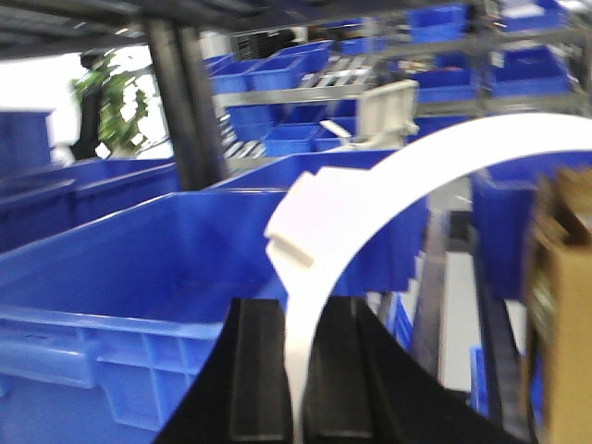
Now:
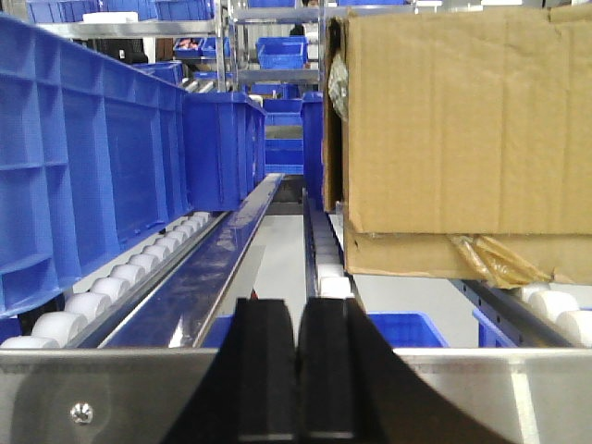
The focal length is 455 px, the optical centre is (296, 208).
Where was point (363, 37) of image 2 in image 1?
[573, 274]
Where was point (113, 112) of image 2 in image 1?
hidden
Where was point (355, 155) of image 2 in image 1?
[556, 383]
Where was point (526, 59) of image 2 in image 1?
out of view
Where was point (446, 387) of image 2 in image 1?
out of view
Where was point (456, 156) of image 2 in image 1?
out of view
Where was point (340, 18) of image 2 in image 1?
[546, 238]
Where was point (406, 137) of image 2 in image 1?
out of view
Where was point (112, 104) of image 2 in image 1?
hidden
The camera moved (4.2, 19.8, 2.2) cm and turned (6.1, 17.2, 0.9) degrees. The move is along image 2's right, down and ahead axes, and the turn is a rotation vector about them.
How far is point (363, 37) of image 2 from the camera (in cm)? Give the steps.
Match in image 1: (573, 274)
Lens distortion: small
Without the rotation = (573, 274) rotated by (-6.1, -17.2, -0.9) degrees = (415, 311)
Disparity in y = 311 - 37 = 274 px
Pixels from centre = 311 - 208 = 103 px
Depth = (focal length · move down - pixels from centre · move ahead) / disparity = (455 · 19.8 - 103 · 2.2) / 274 = (9009 - 226.6) / 274 = 8782.4 / 274 = 32.1 cm
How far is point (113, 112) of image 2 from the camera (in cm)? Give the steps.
Match in image 1: hidden, so can't triangulate
Estimated depth ≈ 38.7 cm
